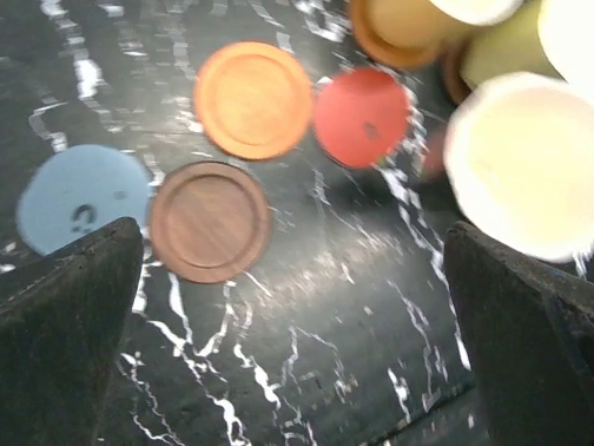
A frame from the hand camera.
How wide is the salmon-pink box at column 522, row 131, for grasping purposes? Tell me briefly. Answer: I can't find the salmon-pink box in this picture.
